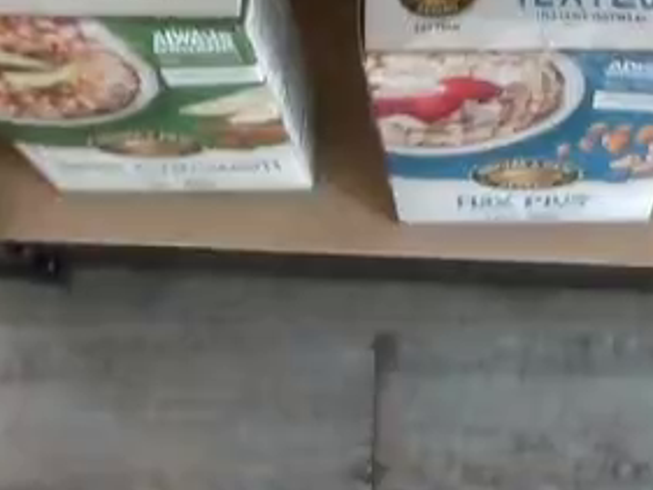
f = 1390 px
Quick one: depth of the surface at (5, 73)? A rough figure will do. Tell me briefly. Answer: Measured from the camera, the surface at (5, 73) is 22 inches away.
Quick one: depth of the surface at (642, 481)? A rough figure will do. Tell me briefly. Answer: Measured from the camera, the surface at (642, 481) is 29 inches away.
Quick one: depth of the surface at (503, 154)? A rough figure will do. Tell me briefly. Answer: Measured from the camera, the surface at (503, 154) is 23 inches away.
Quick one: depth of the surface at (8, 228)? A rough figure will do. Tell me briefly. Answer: Measured from the camera, the surface at (8, 228) is 29 inches away.
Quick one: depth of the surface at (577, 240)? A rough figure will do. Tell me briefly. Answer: Measured from the camera, the surface at (577, 240) is 27 inches away.
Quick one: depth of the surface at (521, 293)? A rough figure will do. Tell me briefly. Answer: Measured from the camera, the surface at (521, 293) is 30 inches away.
